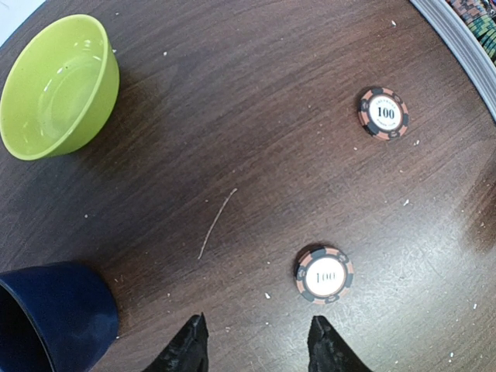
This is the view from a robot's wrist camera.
delta to the dark blue mug (gripper frame)	left 0.112 m, down 0.022 m and forward 0.004 m
tip-to-lime-green bowl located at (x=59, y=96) offset	left 0.171 m, up 0.093 m and forward 0.126 m
L/R of the chip located at (x=324, y=269) w.r.t. gripper	right
